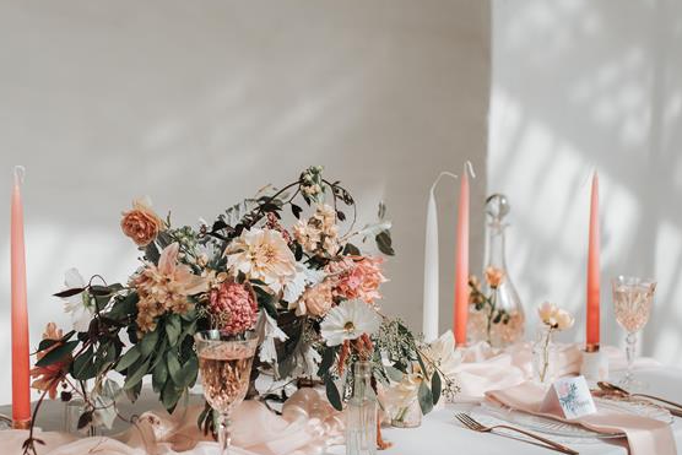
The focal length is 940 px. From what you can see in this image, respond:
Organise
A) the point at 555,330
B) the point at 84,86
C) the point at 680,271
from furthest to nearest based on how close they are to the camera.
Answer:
the point at 680,271 > the point at 84,86 > the point at 555,330

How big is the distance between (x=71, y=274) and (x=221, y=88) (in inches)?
76.6

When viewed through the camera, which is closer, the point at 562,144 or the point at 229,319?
the point at 229,319

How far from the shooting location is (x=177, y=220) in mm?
3175

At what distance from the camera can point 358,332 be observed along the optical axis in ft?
4.42

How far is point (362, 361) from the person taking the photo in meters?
1.38

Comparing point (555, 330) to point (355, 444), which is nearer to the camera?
point (355, 444)

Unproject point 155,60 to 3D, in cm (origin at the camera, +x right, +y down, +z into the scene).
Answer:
(-62, -56, 310)

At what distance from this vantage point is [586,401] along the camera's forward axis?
163 cm

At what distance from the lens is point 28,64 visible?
2869 mm

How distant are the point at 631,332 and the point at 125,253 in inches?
70.4

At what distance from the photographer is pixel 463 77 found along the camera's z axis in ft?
11.3

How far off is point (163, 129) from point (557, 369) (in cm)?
172

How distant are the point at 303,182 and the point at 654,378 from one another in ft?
3.12

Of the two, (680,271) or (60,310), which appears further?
(680,271)

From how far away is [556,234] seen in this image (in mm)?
3311

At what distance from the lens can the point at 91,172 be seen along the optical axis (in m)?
3.00

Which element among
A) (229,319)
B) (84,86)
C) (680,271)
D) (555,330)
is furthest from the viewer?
(680,271)

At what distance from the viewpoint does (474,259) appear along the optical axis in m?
3.28

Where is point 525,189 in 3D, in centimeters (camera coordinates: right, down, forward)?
(62, -13, 322)

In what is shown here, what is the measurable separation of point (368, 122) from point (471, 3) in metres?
0.57

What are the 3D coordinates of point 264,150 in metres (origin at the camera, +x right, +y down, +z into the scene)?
(-0.28, -0.28, 3.35)

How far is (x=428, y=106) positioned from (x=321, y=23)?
1.69 ft
